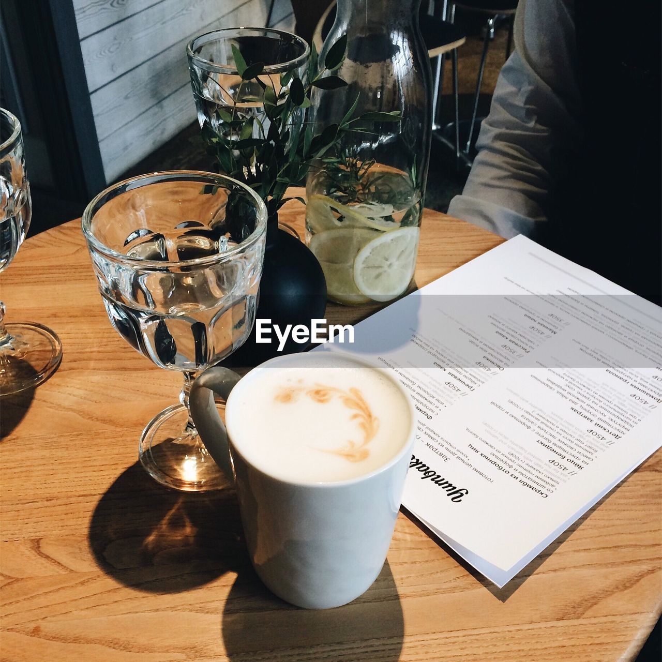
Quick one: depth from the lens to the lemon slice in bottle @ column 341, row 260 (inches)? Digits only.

25.0

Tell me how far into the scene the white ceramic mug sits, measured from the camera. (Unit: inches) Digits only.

16.3

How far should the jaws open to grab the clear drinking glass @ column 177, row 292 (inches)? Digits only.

3.0

